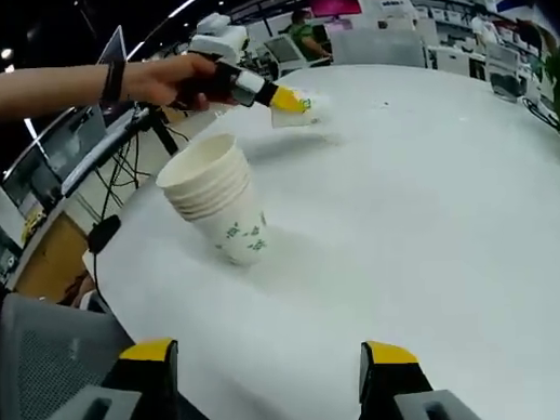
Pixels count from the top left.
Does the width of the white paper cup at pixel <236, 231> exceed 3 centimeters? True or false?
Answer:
true
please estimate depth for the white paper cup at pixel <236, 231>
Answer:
Somewhere near 19.0 centimeters.
